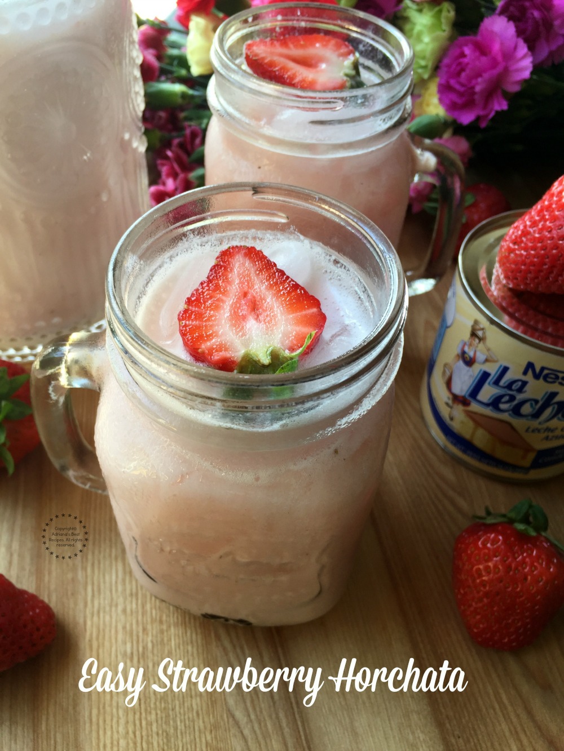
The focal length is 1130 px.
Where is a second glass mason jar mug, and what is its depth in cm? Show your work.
Position in the image: (233, 435)
Edges: (227, 619), (236, 186)
Apparent size = sqrt((236 - 227)^2 + (619 - 186)^2) = 433 px
True size ≈ 11.1 cm
Distance from the camera = focal length * true size / apparent size = 1130 * 11.1 / 433 = 29.0 cm
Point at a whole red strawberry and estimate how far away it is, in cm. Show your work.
Position in the image: (480, 207)
Edges: (457, 250), (496, 187)
Apparent size = sqrt((496 - 457)^2 + (250 - 187)^2) = 74 px
True size ≈ 2.9 cm
Distance from the camera = focal length * true size / apparent size = 1130 * 2.9 / 74 = 44.3 cm
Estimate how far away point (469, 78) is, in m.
0.41
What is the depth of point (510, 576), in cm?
32.2
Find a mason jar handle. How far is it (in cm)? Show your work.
Position in the image: (58, 403)
Edges: (65, 338), (73, 481)
Apparent size = sqrt((73 - 65)^2 + (481 - 338)^2) = 143 px
True size ≈ 4.0 cm
Distance from the camera = focal length * true size / apparent size = 1130 * 4.0 / 143 = 31.6 cm
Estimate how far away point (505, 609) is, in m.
0.32
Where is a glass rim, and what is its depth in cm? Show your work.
Position in the image: (221, 378)
Edges: (106, 303), (406, 288)
Apparent size = sqrt((406 - 106)^2 + (303 - 288)^2) = 300 px
True size ≈ 7.3 cm
Distance from the camera = focal length * true size / apparent size = 1130 * 7.3 / 300 = 27.5 cm
